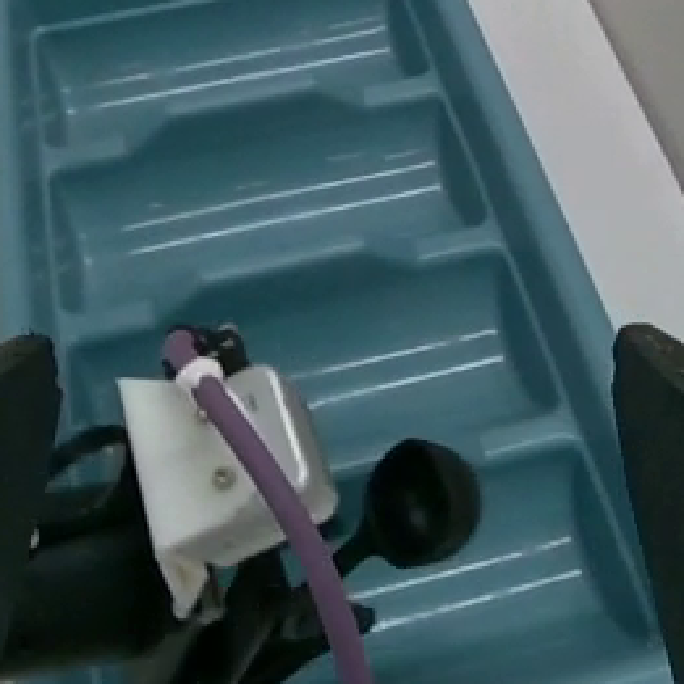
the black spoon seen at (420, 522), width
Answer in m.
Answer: 0.041 m.
